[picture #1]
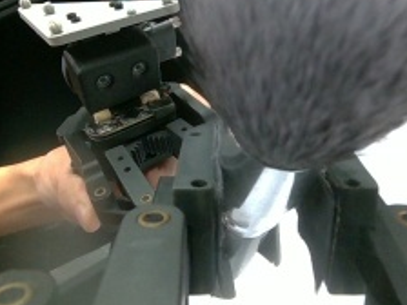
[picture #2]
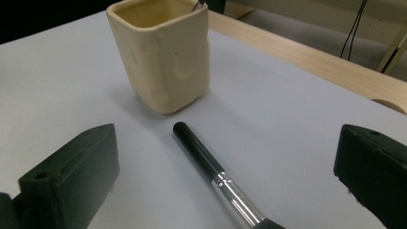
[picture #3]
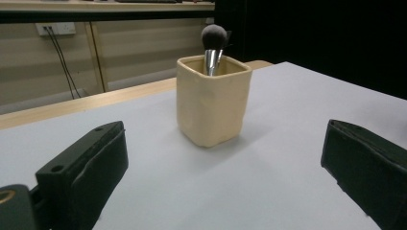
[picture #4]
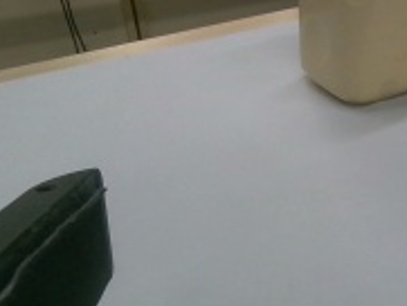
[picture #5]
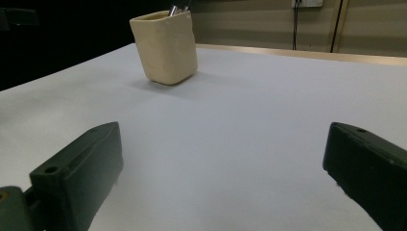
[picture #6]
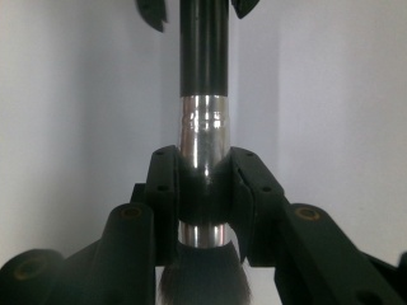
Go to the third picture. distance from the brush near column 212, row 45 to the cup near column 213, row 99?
9.0 cm
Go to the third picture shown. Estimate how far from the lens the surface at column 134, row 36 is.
141.0 cm
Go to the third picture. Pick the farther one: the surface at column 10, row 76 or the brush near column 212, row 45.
The surface at column 10, row 76
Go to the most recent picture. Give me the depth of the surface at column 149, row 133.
14.1 cm
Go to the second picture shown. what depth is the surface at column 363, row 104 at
26.6 cm
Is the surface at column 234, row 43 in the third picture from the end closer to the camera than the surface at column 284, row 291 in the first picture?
No
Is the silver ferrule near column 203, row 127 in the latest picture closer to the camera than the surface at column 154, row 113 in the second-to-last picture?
Yes
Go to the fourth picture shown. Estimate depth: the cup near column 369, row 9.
29.3 cm
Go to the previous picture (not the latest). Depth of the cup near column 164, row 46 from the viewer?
32.1 cm
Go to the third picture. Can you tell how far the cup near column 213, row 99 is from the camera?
24.6 cm
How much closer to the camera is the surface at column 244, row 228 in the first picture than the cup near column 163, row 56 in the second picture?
11.6 cm
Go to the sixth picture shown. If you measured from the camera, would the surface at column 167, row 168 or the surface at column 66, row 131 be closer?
The surface at column 167, row 168
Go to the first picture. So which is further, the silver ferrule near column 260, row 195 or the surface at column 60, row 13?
The surface at column 60, row 13
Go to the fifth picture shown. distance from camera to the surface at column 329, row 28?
124.0 cm
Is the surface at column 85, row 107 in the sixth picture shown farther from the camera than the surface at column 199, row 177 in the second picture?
No
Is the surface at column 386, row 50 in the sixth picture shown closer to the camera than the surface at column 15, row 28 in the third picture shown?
Yes
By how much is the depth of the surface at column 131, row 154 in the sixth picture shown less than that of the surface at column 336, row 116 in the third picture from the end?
19.1 cm
